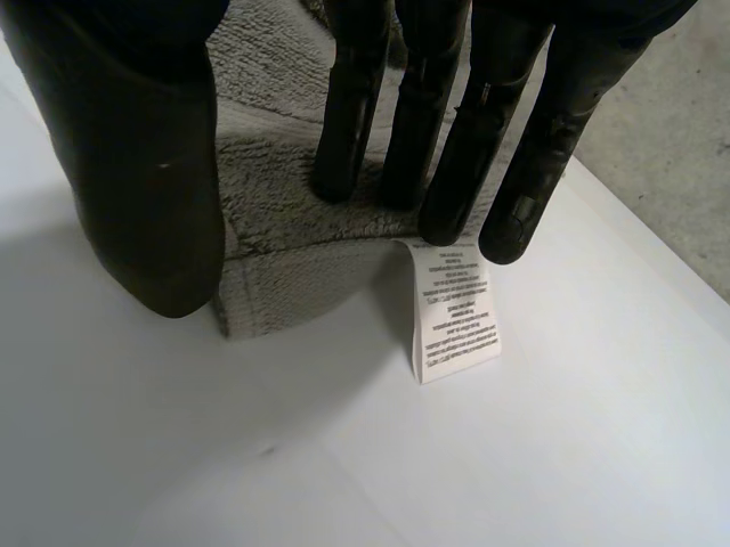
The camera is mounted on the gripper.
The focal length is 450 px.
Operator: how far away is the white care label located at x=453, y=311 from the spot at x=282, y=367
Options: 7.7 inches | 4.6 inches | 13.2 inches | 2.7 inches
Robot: 2.7 inches
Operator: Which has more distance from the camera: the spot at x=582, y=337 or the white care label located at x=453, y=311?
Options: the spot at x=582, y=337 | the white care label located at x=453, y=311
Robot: the spot at x=582, y=337
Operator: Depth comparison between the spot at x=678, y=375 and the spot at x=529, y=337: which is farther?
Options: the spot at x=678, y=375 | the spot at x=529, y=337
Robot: the spot at x=678, y=375
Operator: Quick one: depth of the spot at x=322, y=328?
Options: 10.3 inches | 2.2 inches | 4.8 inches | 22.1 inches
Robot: 4.8 inches
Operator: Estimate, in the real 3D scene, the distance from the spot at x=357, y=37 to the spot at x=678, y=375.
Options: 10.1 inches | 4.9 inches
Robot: 10.1 inches
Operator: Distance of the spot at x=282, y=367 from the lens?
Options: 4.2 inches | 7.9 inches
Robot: 4.2 inches
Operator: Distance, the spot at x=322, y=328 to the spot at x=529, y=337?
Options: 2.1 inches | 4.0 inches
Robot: 4.0 inches
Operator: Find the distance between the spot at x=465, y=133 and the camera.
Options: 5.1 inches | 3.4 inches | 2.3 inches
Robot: 5.1 inches
